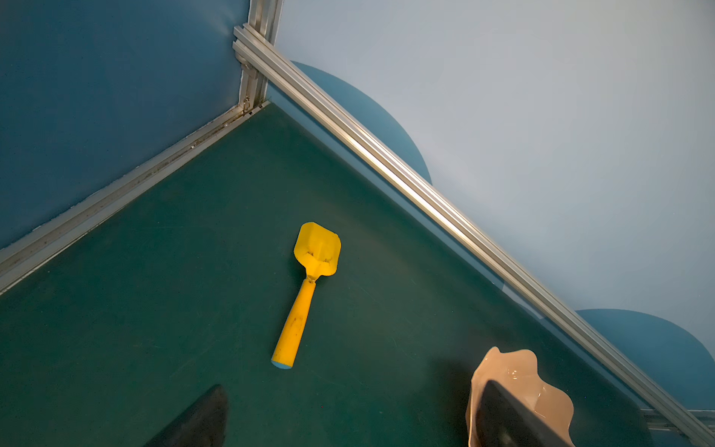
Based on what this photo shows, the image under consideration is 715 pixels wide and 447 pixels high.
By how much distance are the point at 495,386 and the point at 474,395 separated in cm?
32.2

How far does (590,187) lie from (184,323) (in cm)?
56.8

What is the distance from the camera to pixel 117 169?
1.081 ft

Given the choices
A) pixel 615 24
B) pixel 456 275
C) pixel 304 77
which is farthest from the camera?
pixel 456 275

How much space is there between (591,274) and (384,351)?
418 mm

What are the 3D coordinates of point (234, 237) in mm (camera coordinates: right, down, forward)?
(-160, 17, 328)

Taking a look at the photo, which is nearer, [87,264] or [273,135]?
[87,264]

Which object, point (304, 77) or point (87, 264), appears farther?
point (304, 77)

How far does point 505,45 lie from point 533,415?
0.39m

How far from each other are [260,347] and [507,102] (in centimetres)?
43.9

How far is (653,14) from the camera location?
0.27 meters

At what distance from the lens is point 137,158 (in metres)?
0.35

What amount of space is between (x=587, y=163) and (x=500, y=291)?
272mm

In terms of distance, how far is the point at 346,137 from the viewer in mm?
424

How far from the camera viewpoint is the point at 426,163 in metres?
0.46

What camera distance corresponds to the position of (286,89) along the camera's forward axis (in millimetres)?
411

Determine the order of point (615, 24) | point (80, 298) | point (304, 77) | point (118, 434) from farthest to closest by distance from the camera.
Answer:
point (304, 77)
point (615, 24)
point (80, 298)
point (118, 434)

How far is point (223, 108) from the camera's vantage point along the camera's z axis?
0.44 m

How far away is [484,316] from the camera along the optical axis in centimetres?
47.8

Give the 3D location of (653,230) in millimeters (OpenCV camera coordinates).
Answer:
(450, 9, 385)

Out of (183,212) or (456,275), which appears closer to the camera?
(183,212)

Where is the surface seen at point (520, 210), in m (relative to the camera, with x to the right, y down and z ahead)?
(0.286, -0.020, 0.445)

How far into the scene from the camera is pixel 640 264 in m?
0.42
